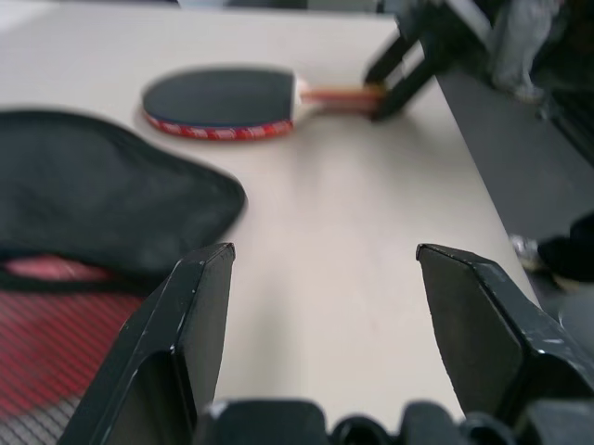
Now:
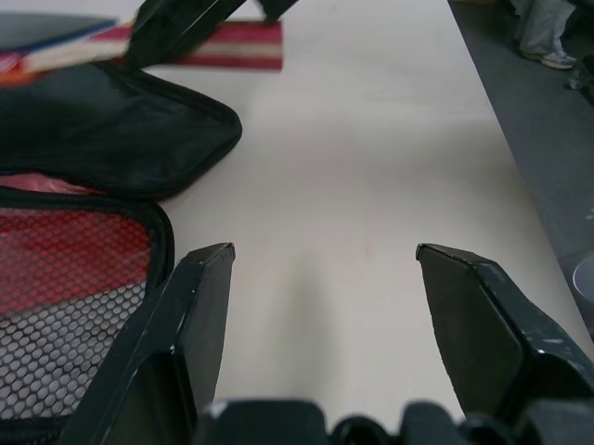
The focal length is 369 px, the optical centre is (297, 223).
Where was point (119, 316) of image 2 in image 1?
hidden
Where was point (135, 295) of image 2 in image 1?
hidden
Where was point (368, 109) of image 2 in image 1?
[366, 171]
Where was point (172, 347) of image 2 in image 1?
on the gripper
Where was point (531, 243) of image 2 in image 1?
hidden
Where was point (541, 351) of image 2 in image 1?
on the gripper
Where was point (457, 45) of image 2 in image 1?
[442, 101]
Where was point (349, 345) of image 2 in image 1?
hidden
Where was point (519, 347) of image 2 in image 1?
on the gripper
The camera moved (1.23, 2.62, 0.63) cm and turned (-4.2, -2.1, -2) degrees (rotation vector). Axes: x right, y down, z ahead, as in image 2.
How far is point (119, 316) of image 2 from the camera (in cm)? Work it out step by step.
In image 1: hidden, so can't triangulate
Depth by eye ≈ 15.2 cm
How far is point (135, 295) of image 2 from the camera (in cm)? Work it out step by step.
In image 1: hidden, so can't triangulate
Depth by eye ≈ 15.9 cm
